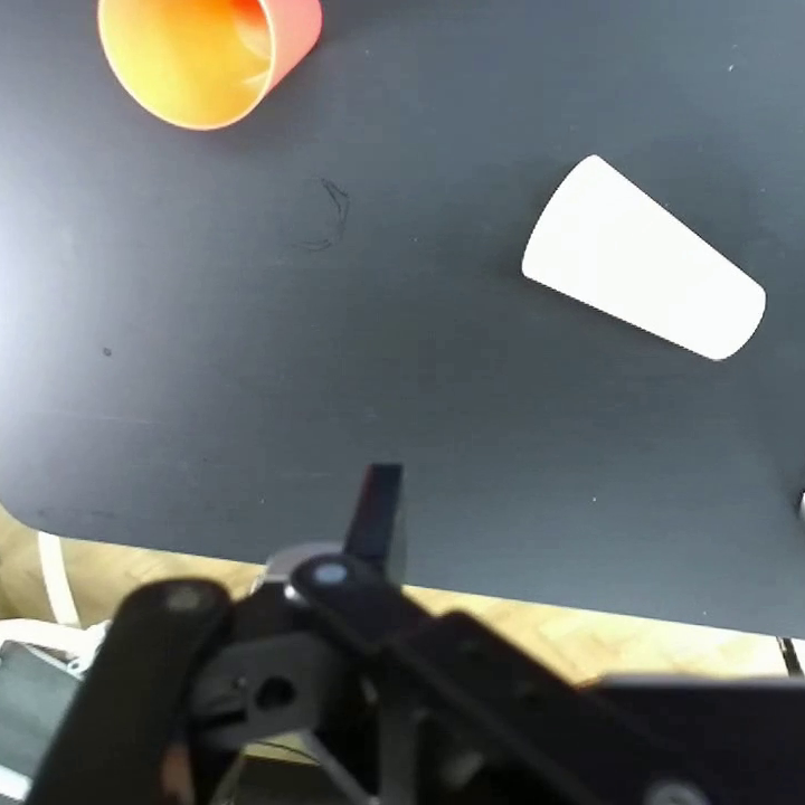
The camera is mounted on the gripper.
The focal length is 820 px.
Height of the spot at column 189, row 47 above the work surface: 0.060 metres
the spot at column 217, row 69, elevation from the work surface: 0.044 metres
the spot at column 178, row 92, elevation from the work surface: 0.097 metres
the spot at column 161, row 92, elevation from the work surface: 0.108 metres
